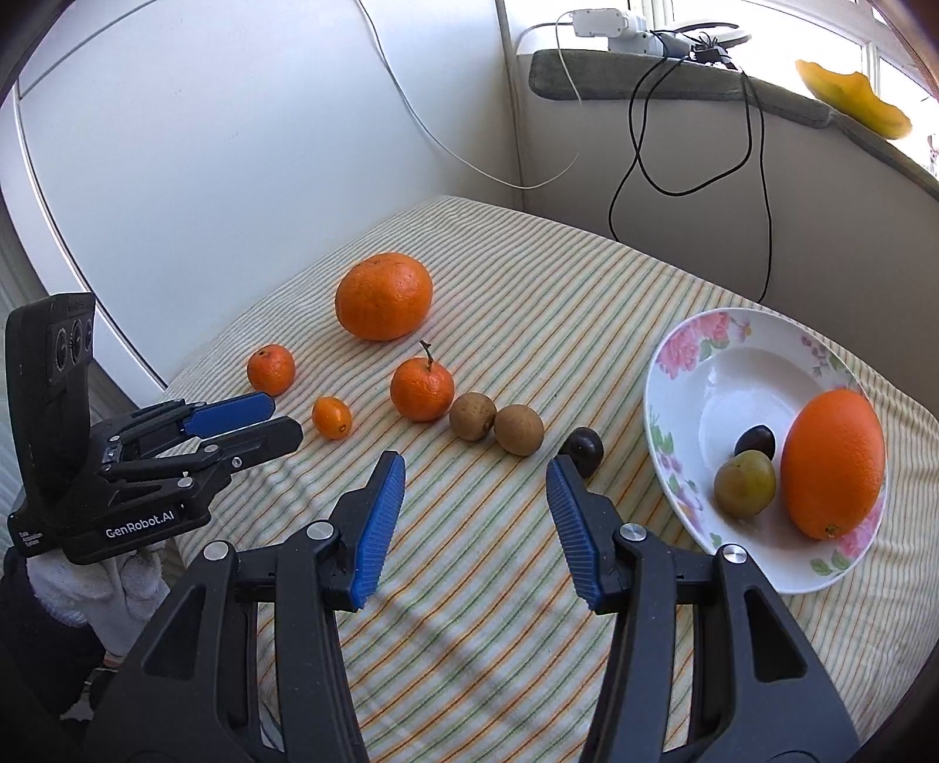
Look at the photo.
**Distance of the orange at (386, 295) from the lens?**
23.3 cm

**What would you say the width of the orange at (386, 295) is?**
7.0 cm

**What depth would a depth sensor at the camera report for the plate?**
18.2 cm

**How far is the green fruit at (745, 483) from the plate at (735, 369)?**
9.0 cm

